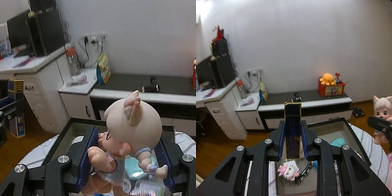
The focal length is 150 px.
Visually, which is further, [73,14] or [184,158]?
[73,14]

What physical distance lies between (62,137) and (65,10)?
1256mm

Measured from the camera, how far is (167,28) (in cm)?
97.8

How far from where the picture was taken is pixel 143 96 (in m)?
1.021

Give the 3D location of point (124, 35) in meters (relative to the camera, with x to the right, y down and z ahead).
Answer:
(0.203, -0.513, 1.160)

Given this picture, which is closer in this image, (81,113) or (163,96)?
(163,96)

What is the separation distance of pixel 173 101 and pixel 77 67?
91.3 centimetres

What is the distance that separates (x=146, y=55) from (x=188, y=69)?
1.248 ft

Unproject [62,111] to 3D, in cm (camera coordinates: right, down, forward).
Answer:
(-32.6, 11.8, 136.9)

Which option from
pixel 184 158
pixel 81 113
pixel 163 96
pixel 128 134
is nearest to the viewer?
pixel 184 158

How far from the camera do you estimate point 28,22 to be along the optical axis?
3.429 ft

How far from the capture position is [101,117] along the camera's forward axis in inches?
50.82

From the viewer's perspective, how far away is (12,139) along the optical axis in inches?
59.56

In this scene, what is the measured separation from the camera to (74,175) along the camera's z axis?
0.073m

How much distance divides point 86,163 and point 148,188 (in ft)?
0.723

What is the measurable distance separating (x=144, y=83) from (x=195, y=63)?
0.430 metres

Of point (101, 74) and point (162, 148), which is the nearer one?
point (162, 148)

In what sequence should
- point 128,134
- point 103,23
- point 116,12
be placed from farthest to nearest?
point 103,23, point 116,12, point 128,134

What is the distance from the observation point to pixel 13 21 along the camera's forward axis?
1349 mm

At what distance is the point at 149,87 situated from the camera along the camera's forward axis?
3.393ft

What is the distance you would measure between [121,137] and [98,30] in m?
1.283

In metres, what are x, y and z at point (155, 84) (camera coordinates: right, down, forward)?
(0.421, -0.102, 1.063)

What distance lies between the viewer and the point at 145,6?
952 mm
